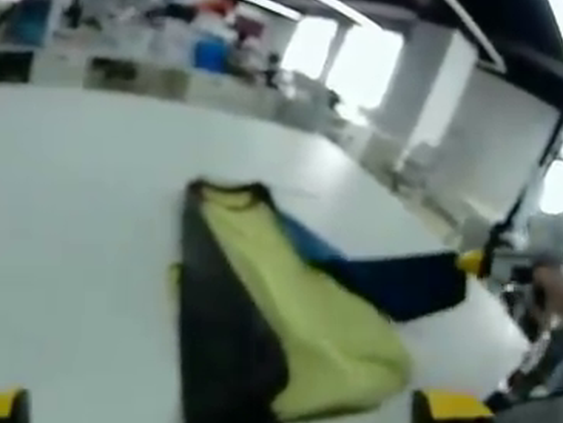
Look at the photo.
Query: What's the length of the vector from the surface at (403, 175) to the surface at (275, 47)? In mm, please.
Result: roughly 5603 mm
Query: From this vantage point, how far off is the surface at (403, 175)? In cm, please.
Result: roughly 386.4 cm
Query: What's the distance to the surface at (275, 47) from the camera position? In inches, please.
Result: roughly 304.9 in
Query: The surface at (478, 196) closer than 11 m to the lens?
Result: yes
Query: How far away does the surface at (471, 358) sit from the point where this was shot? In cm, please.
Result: roughly 47.3 cm
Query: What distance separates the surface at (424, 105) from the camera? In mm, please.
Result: roughly 4105 mm
